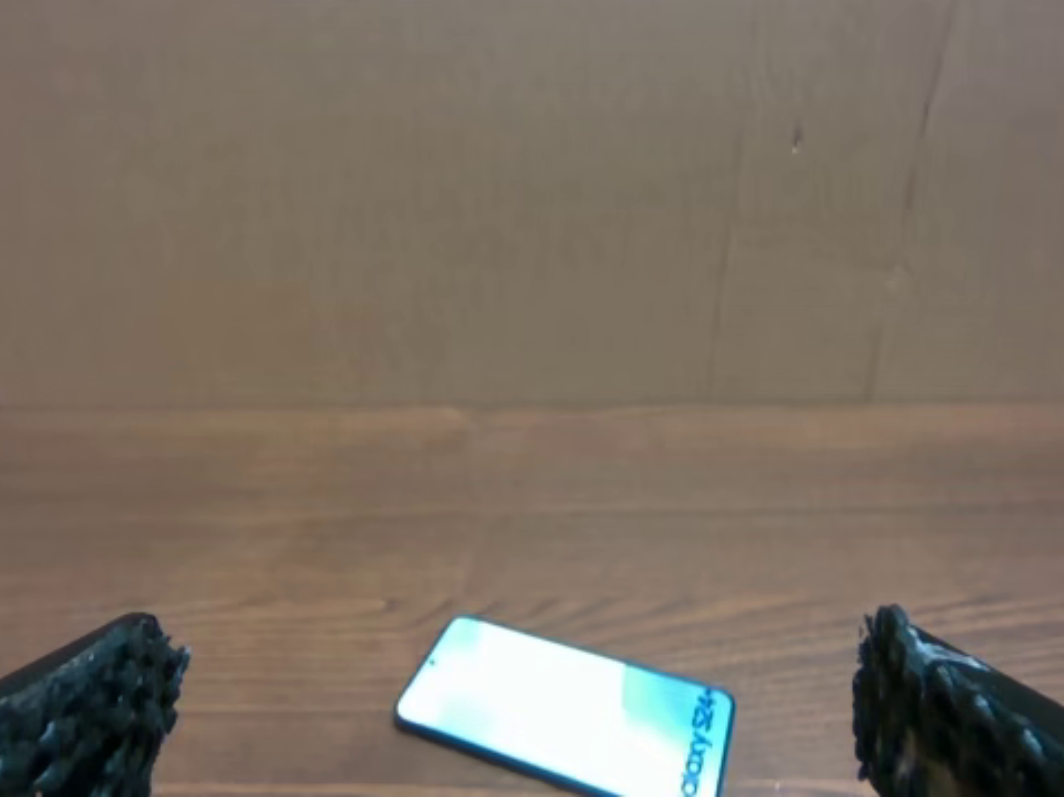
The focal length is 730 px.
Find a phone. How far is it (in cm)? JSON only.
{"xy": [615, 729], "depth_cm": 34.7}
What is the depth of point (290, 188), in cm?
58.5
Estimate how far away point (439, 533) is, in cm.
49.6
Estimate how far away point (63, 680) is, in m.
0.075
